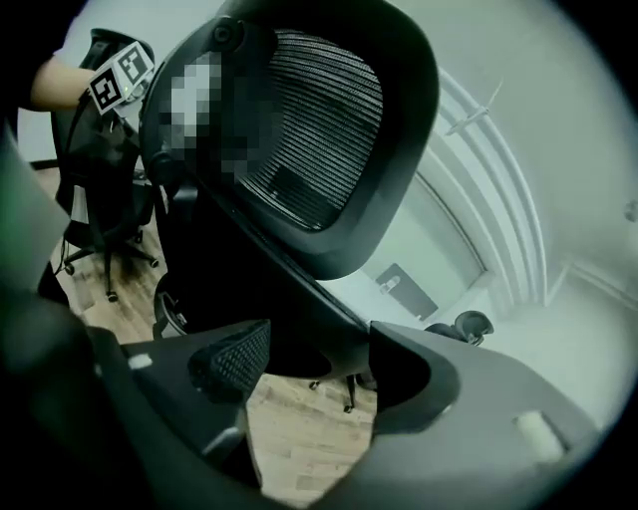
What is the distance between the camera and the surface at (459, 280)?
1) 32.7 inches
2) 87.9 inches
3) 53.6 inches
3

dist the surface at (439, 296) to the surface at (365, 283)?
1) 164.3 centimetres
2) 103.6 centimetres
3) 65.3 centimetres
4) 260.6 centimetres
2

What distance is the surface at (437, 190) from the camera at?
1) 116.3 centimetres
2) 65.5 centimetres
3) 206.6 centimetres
1

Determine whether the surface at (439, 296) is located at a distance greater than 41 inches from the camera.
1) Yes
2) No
1

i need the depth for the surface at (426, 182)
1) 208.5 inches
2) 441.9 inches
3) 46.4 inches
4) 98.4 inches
3

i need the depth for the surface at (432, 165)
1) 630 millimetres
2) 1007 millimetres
2

